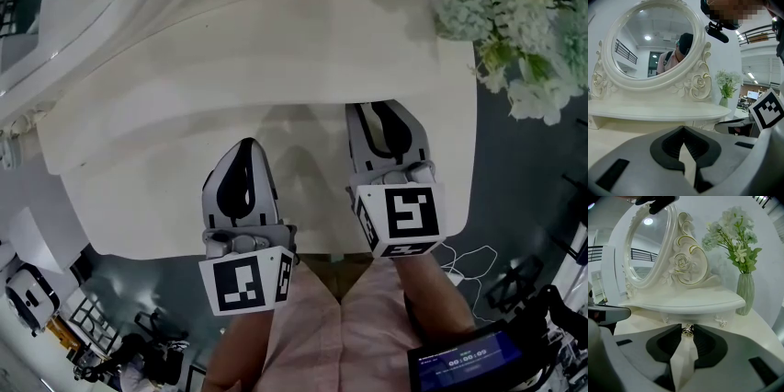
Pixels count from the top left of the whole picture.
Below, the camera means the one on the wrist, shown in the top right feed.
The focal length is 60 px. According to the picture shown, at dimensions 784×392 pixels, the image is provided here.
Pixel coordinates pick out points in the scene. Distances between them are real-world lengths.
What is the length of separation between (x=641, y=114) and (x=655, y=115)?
0.132 feet

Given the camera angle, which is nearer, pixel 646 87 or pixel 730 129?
pixel 730 129

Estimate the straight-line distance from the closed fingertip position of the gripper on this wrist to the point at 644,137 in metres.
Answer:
0.078

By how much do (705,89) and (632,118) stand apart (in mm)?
311

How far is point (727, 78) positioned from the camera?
22.7 cm

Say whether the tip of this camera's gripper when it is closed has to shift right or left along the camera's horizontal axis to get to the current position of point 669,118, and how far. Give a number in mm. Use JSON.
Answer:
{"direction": "left", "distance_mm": 42}

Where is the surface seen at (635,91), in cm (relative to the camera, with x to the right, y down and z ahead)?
(-19.4, -2.6, 17.8)

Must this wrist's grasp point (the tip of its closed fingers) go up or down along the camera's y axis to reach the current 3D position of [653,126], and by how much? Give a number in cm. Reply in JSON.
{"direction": "down", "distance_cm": 6.3}

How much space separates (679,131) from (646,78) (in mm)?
210

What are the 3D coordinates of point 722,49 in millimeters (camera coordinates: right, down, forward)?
(281, -361, 316)

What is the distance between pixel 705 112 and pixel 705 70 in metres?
0.202

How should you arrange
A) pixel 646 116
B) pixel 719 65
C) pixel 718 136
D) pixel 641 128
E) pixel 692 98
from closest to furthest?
pixel 718 136 → pixel 646 116 → pixel 641 128 → pixel 692 98 → pixel 719 65

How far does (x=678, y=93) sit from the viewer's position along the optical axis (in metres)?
0.250

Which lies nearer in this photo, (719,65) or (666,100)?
(666,100)

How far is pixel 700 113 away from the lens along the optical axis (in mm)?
166

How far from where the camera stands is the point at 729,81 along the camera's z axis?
0.737 feet

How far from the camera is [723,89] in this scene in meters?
0.283

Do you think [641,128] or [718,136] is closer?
[718,136]

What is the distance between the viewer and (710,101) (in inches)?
12.68

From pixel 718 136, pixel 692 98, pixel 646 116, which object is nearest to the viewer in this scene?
pixel 718 136

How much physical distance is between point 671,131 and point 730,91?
0.296m

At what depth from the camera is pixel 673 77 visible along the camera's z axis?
215 mm

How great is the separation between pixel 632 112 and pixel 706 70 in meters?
0.336

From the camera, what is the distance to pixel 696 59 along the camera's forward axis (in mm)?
229

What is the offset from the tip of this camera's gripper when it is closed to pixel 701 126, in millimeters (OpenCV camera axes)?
(51, 42, 70)

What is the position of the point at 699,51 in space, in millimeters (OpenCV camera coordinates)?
(65, -216, 221)

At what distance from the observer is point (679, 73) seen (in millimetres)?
219
